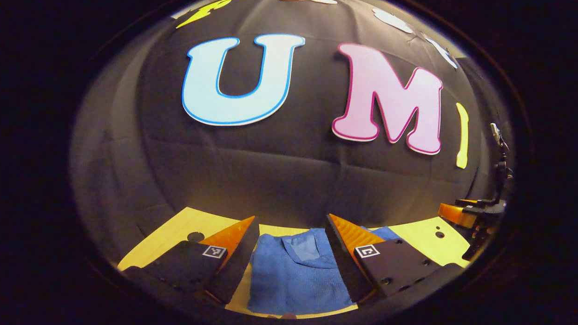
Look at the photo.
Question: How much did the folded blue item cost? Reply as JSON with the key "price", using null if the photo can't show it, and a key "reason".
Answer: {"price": null, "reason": "The photo doesn't show what it cost."}

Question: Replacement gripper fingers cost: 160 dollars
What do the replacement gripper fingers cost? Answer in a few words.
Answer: 160 dollars

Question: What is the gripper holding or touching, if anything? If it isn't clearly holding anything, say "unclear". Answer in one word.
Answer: Unclear

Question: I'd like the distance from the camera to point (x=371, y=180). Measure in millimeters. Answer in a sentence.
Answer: Point (x=371, y=180) appears at a camera distance of 352mm.

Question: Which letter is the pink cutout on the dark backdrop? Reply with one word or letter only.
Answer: M

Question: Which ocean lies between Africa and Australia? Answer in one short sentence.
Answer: The Indian Ocean lies between Africa and Australia.

